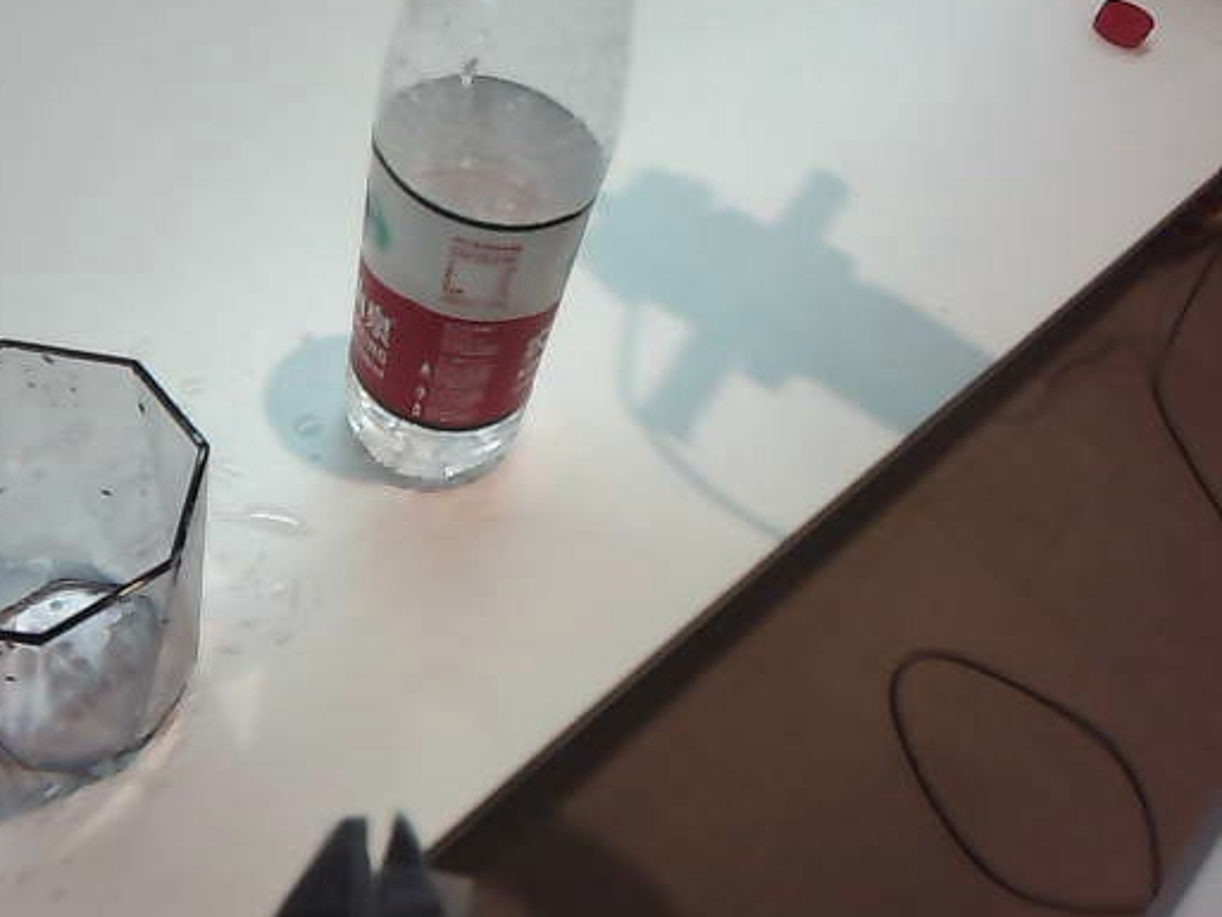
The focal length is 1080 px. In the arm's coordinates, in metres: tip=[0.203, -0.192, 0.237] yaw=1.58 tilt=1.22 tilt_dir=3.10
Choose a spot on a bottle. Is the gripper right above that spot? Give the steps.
Bottle: pixel (499, 105)
Where the gripper would land: below the picture
Gap right in the picture ≈ 0.019 m
Gap up in the picture ≈ 0.202 m
Picture right, in the arm's axes = (cos(yaw), sin(yaw)) = (cos(1.58), sin(1.58)) = (-0.009, 1.000)
Picture up, in the arm's axes = (-sin(yaw), cos(yaw)) = (-1.000, -0.009)
Move = gap right · picture right + gap up · picture up = 0.019 · (-0.009, 1.000) + 0.202 · (-1.000, -0.009) = (-0.202, 0.017) m
Goal = tip + move = (0.203, -0.192) + (-0.202, 0.017) = (0.001, -0.175) m
Length of the move = √((-0.202)² + 0.017²) = 0.203 m
Lined up (within 0.02 m)? 0.203 ≥ 0.02, so no
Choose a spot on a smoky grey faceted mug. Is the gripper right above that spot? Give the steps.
Smoky grey faceted mug: pixel (8, 508)
Where the gripper would land: below the picture
Gap right in the picture ≈ -0.100 m
Gap up in the picture ≈ 0.142 m
Picture right, in the arm's axes = (cos(yaw), sin(yaw)) = (cos(1.58), sin(1.58)) = (-0.009, 1.000)
Picture up, in the arm's axes = (-sin(yaw), cos(yaw)) = (-1.000, -0.009)
Move = gap right · picture right + gap up · picture up = -0.100 · (-0.009, 1.000) + 0.142 · (-1.000, -0.009) = (-0.141, -0.101) m
Goal = tip + move = (0.203, -0.192) + (-0.141, -0.101) = (0.062, -0.293) m
Length of the move = √((-0.141)² + (-0.101)²) = 0.173 m
Lined up (within 0.02 m)? 0.173 ≥ 0.02, so no
